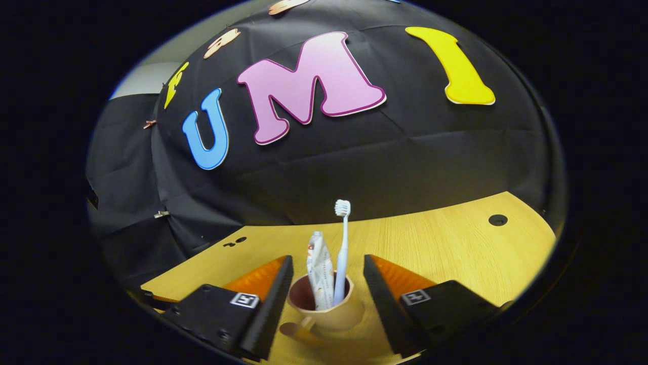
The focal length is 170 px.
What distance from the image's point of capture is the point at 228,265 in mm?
383

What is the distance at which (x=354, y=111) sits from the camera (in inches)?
12.73

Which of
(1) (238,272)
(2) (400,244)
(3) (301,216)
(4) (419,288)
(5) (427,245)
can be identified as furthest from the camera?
(3) (301,216)

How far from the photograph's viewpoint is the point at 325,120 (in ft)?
1.154

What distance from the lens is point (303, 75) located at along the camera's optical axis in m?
0.311

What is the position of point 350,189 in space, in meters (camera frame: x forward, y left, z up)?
(0.423, -0.068, -0.007)

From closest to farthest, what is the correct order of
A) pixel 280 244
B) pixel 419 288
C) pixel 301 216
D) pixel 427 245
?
pixel 419 288, pixel 427 245, pixel 280 244, pixel 301 216

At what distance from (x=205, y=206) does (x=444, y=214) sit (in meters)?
1.000

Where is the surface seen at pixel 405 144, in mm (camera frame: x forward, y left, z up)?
(325, -183, 108)

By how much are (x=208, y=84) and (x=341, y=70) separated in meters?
0.543

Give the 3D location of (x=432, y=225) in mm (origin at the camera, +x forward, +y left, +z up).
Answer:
(311, -251, -103)

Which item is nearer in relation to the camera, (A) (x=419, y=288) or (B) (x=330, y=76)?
(A) (x=419, y=288)

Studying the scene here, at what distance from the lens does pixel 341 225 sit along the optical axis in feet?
1.571

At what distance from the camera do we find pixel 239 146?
456 mm

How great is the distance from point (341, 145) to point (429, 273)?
0.351 metres

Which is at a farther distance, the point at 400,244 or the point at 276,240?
the point at 276,240

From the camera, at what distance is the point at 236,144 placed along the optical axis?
0.457m

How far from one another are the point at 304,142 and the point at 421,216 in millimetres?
373

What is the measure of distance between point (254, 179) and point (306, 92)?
348mm

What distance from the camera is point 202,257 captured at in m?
0.463

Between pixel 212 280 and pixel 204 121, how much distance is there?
629 millimetres

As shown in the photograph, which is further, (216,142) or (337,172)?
(216,142)

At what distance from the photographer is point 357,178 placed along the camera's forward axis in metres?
0.401
